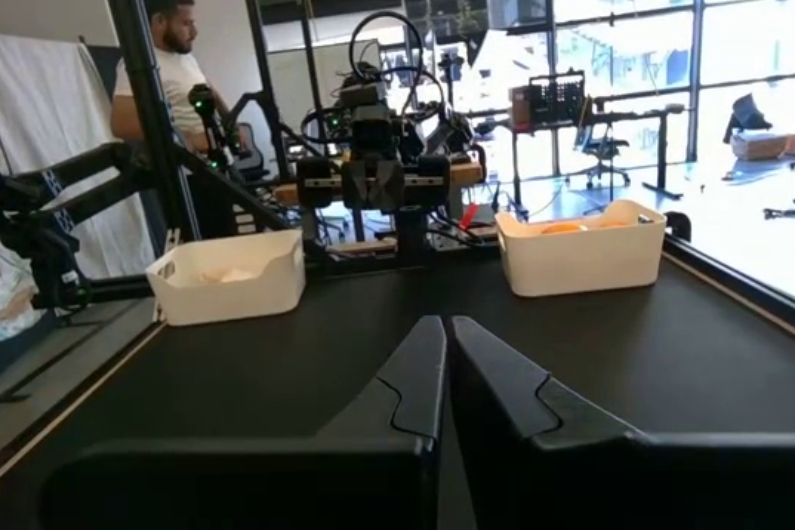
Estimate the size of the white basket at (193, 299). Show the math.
Real span ≈ 20.0 cm
Edge pixels: (153, 288), (304, 269)
Apparent span = √((304 - 153)² + (288 - 269)²) = 152 px
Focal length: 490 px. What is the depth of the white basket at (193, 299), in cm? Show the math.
Depth = focal length · real span / apparent span = 490 · 20.0 / 152 = 64.5 cm
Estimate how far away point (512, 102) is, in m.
3.51
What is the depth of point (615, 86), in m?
3.82
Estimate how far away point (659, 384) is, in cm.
40.3
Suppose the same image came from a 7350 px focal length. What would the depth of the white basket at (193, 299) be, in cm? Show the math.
Depth = focal length · real span / apparent span = 7350 · 20.0 / 152 = 967.1 cm
